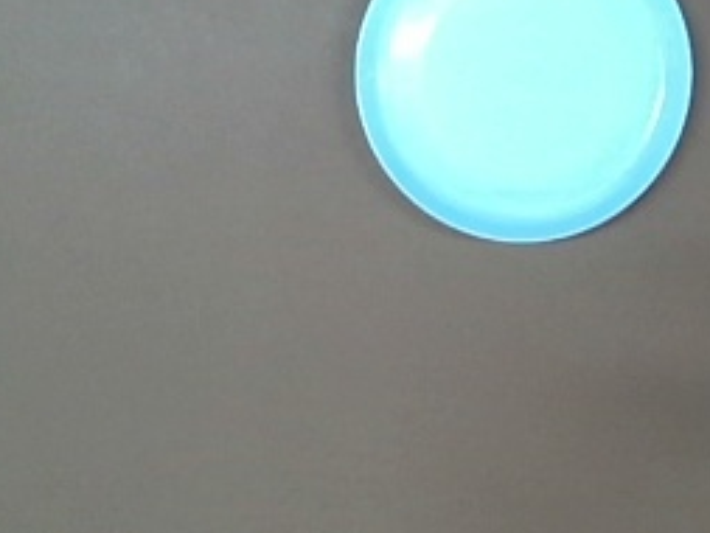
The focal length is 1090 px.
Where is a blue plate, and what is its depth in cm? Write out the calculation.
Location: (523, 74)
Opposite edges: (357, 74), (691, 74)
Span in pixels = 691 - 357 = 334 px
Actual span: about 18.6 cm
Depth = focal length * actual span / span in pixels = 1090 * 18.6 / 334 = 60.7 cm
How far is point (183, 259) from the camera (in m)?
0.634
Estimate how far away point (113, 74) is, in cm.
62.6
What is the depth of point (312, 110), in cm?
62.5
